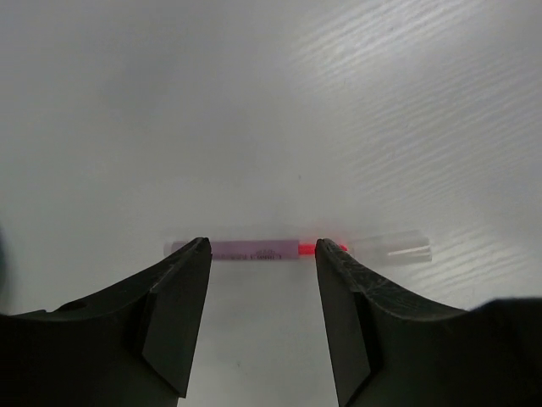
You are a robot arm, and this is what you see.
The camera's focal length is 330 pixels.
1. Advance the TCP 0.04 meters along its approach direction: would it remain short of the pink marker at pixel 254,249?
No
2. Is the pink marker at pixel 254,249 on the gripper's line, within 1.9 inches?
Yes
